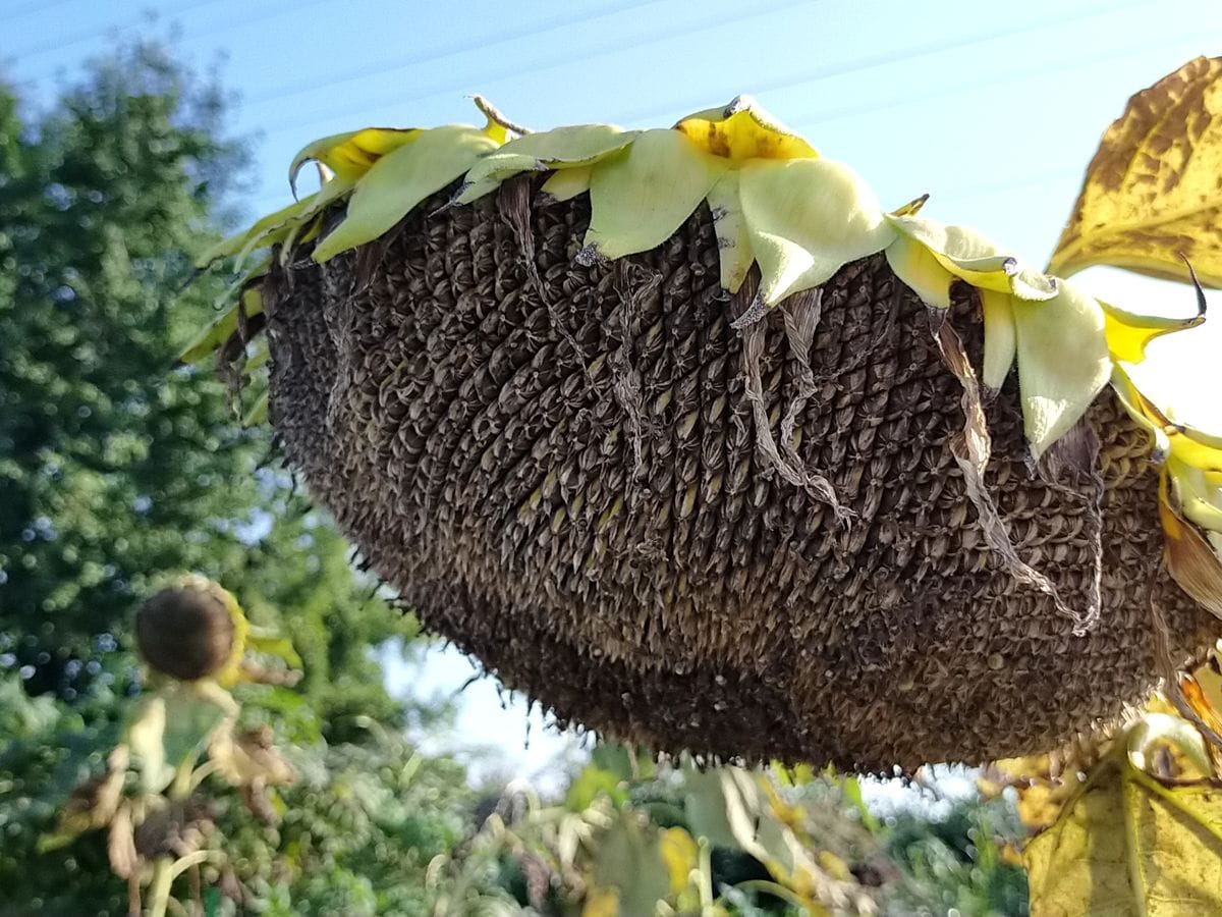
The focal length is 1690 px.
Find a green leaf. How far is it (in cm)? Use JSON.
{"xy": [403, 184], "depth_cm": 46.8}
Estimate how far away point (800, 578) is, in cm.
48.2
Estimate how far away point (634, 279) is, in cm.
44.9
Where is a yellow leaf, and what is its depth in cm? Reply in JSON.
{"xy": [544, 157], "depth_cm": 44.4}
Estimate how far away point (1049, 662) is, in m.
0.495
